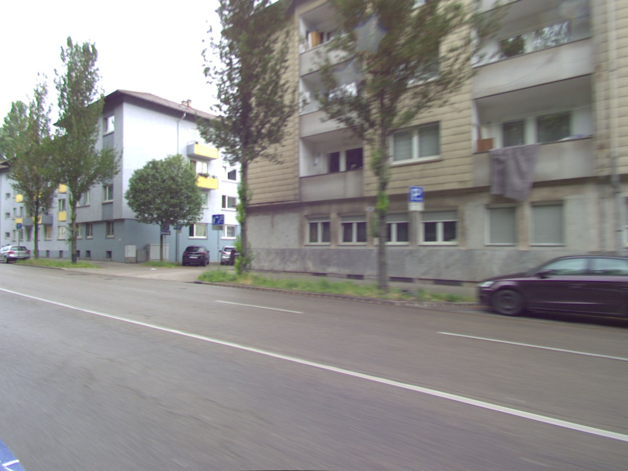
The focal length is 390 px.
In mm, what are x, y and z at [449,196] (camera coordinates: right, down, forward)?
(4905, -1375, 14640)

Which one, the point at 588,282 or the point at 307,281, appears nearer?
the point at 588,282

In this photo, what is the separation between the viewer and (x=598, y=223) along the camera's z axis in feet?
39.8

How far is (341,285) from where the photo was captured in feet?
40.4

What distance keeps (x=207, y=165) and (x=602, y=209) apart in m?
29.9

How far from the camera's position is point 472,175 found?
1391cm

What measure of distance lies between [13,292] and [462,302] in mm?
12219

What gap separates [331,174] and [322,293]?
720 centimetres

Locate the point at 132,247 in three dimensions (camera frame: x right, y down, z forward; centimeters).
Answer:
(-1378, 90, 2890)

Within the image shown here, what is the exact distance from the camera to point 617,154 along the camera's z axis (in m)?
11.5

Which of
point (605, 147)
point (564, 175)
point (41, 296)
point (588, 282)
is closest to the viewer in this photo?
point (588, 282)

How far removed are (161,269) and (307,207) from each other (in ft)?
30.9

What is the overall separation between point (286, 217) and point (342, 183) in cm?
367

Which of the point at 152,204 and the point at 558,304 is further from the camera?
the point at 152,204

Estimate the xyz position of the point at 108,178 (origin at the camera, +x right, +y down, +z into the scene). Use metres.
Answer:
(-16.32, -4.38, 30.06)

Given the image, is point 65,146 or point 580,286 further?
point 65,146

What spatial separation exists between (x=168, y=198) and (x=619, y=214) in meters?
23.4

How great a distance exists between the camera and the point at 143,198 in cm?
2558

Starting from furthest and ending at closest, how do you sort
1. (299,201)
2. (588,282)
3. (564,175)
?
(299,201)
(564,175)
(588,282)

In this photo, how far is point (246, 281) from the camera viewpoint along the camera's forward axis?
1405 centimetres

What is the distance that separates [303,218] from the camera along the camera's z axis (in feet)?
61.1

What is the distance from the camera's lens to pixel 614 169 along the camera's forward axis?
39.1 ft

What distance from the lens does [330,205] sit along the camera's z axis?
17711 mm
